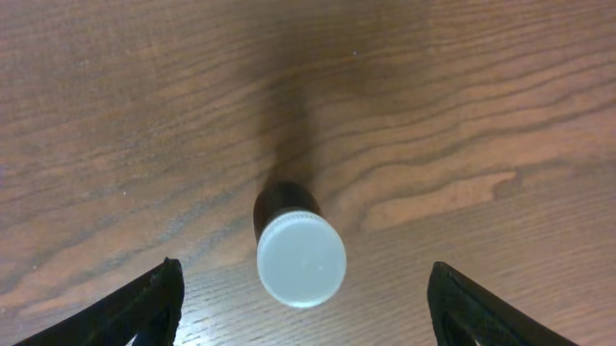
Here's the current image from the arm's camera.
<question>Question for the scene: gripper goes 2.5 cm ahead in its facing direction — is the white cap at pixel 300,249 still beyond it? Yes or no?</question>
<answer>No</answer>
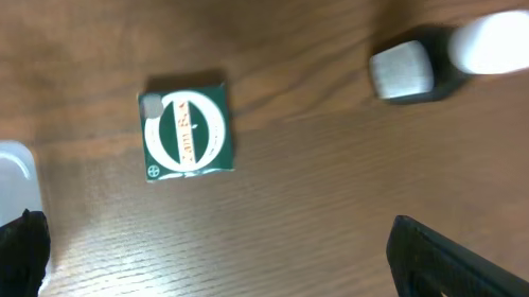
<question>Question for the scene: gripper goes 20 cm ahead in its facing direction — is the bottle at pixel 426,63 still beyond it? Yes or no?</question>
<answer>No</answer>
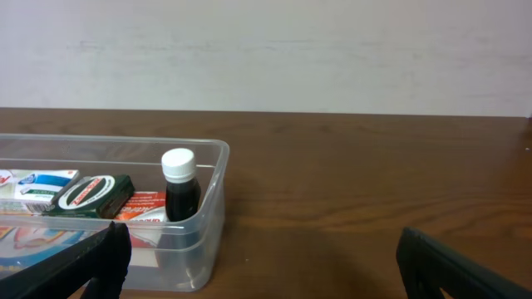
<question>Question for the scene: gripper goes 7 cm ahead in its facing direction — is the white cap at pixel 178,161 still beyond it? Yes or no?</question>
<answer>Yes</answer>
